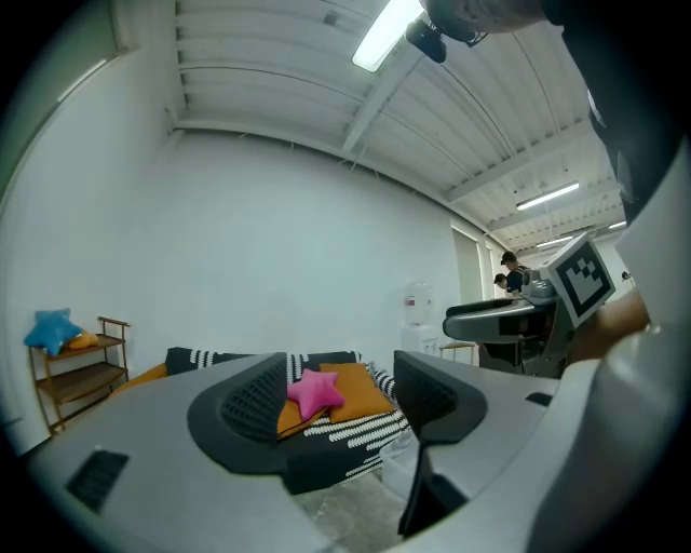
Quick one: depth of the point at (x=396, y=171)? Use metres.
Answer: 2.037 metres
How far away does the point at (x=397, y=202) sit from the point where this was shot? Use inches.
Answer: 87.1 inches
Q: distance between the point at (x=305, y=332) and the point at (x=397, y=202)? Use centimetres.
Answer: 208.3 centimetres
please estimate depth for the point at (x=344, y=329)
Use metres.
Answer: 1.517 metres
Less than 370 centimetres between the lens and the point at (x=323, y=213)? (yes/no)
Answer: yes
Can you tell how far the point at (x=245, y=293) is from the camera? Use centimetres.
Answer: 121.7 centimetres
